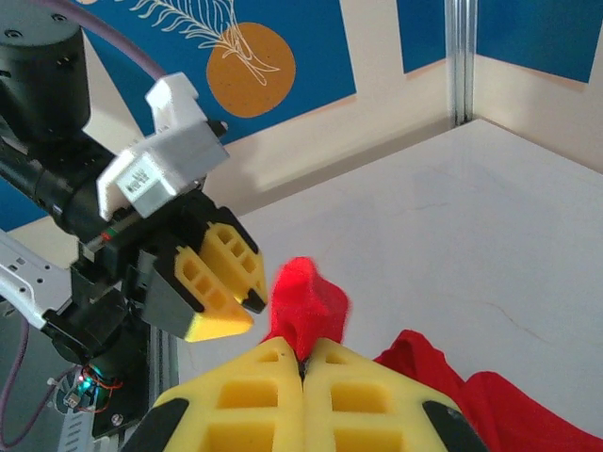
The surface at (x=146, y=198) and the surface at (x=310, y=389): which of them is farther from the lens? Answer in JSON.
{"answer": "surface at (x=146, y=198)"}
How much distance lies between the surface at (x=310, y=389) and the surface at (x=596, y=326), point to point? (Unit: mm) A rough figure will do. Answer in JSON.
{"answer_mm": 471}
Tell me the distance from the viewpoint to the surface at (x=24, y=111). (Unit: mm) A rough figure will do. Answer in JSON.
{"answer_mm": 189}
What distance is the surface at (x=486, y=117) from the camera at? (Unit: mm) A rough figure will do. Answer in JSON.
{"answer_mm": 779}
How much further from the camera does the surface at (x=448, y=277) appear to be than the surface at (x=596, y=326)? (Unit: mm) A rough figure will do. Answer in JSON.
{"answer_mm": 101}
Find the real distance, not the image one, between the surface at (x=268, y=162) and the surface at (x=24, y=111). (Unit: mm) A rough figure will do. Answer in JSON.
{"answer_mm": 592}
